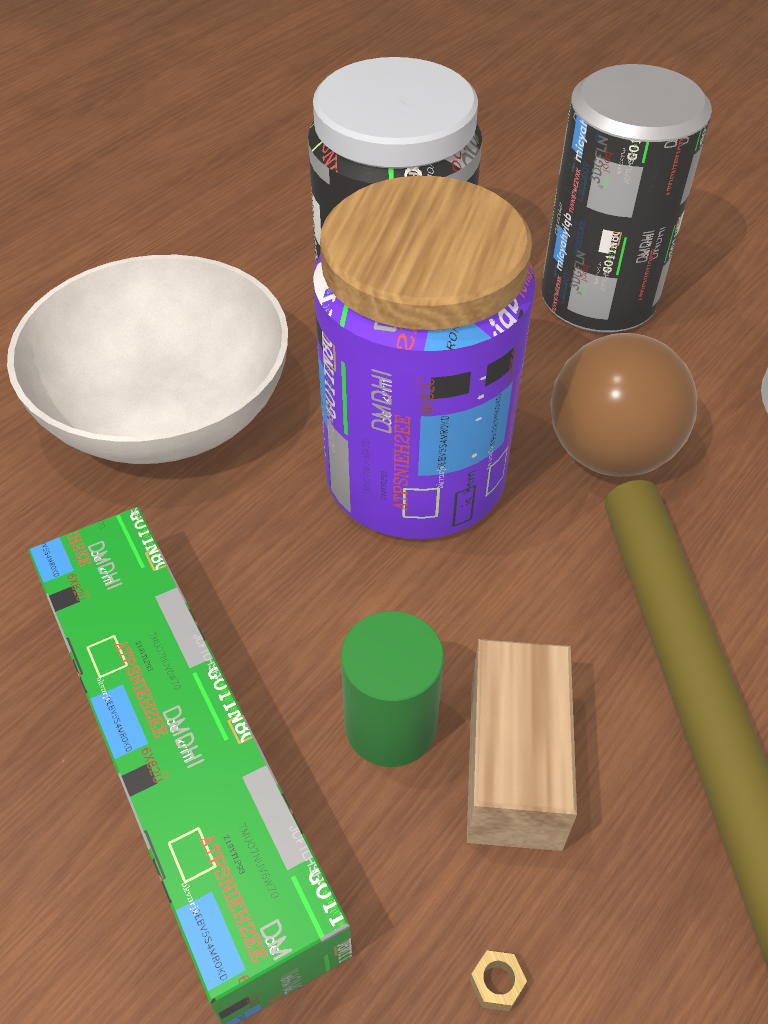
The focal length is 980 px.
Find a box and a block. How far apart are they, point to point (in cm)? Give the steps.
Box: at (192, 771), depth: about 34.2 cm
Block: at (521, 746), depth: about 34.9 cm
Offset across the image: about 11.5 cm
Depth offset = 34.9 - 34.2 = 0.7 cm
Distance = sqrt(offset across the image^2 + depth offset^2) = sqrt(11.5^2 + 0.7^2) = 11.5 cm
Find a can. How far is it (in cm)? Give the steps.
Location: (622, 194)
Opposite edges: (585, 329), (651, 66)
Span in the image = sqrt((651 - 585)^2 + (329 - 66)^2) = 271 px
True span: about 13.3 cm
Depth = focal length * true span / span in the image = 980 * 13.3 / 271 = 48.1 cm
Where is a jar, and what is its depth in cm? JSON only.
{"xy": [421, 351], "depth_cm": 35.8}
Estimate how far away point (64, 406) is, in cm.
48.7
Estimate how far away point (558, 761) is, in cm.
34.6
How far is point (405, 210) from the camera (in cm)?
37.8
